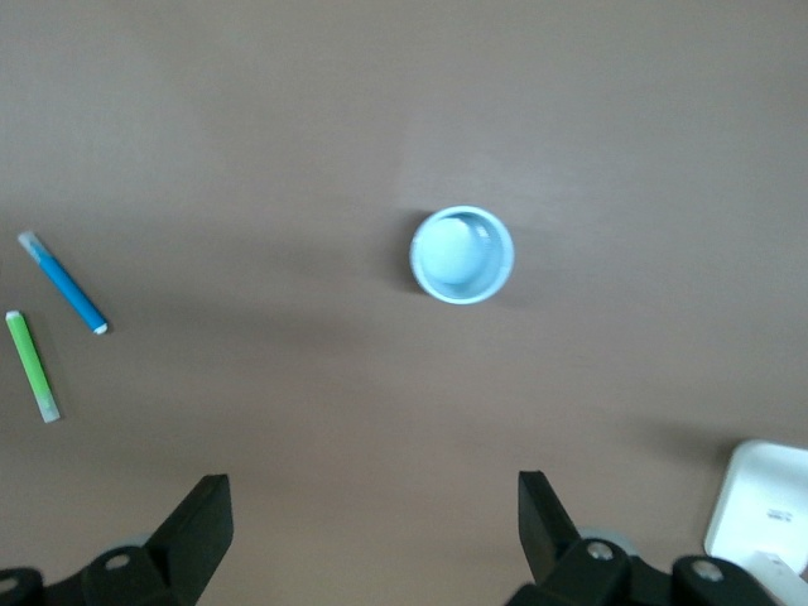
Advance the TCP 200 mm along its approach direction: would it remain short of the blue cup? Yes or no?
yes
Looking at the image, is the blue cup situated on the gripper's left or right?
right
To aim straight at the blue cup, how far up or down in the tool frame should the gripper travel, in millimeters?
74 up
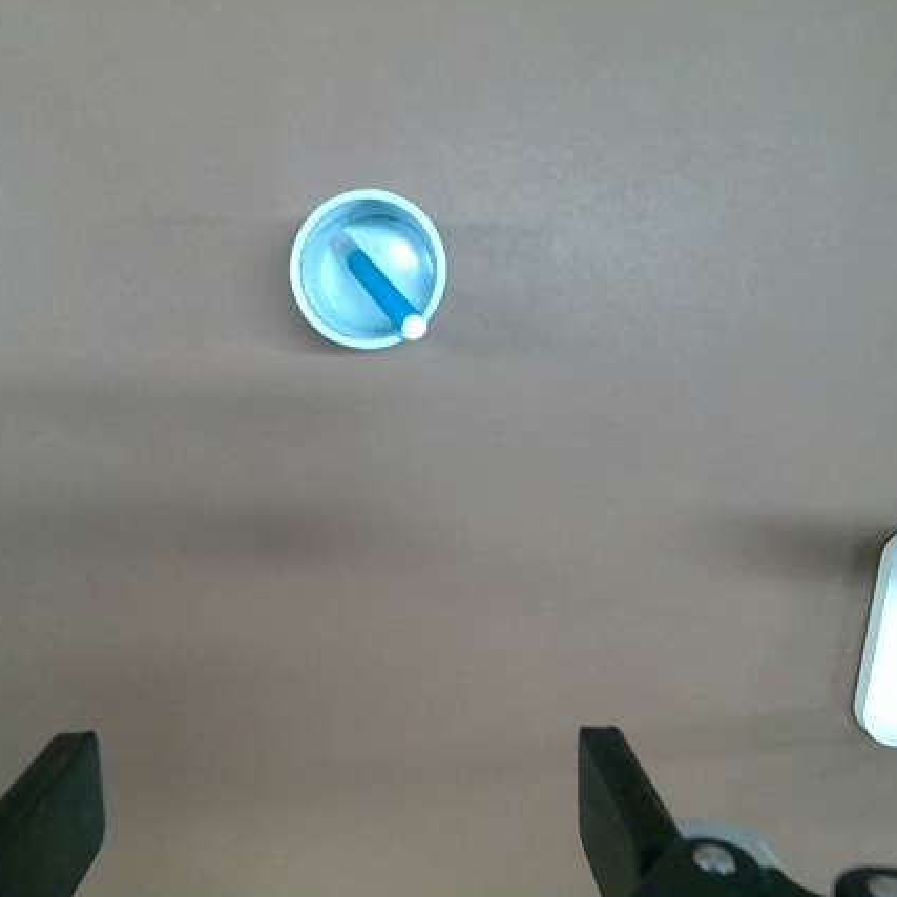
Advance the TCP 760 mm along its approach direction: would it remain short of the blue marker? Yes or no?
no
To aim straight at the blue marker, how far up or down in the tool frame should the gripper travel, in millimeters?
120 up
